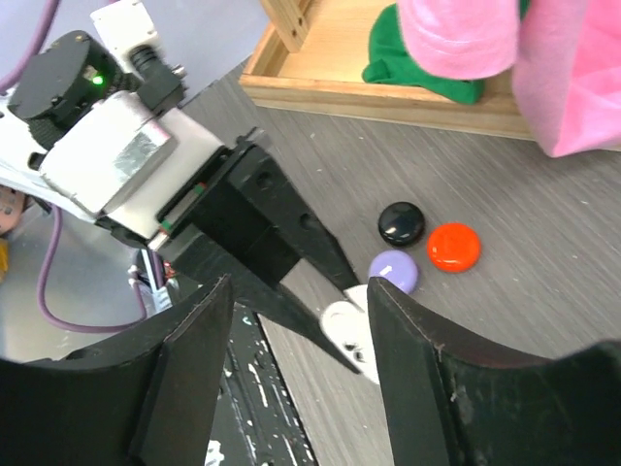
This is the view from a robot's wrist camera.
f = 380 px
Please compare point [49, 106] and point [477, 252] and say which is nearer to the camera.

point [49, 106]

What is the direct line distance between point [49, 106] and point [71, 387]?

17.7 cm

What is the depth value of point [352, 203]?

44.8 cm

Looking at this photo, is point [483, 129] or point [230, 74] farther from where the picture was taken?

point [230, 74]

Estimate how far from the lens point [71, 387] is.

4.9 cm

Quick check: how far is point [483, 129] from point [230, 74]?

41.1 cm

